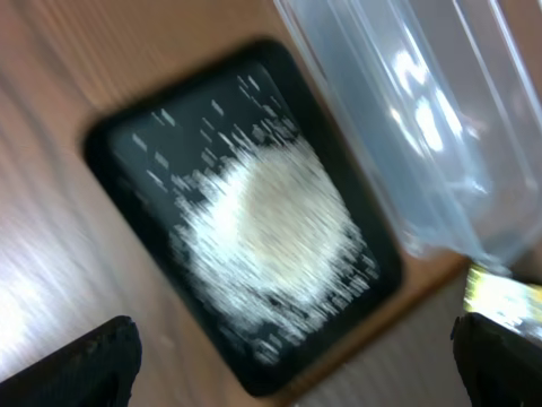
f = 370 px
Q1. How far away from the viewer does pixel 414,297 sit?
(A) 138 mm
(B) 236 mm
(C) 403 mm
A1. (C)

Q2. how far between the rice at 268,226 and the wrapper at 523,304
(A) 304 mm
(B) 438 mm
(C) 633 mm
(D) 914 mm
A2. (A)

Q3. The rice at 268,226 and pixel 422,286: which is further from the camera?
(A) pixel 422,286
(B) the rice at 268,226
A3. (A)

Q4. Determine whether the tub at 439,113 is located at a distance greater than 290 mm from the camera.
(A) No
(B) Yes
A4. (B)

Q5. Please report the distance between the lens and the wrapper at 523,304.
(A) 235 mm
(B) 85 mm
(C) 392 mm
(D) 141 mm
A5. (C)

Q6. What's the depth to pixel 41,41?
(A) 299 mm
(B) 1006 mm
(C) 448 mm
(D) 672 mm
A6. (A)

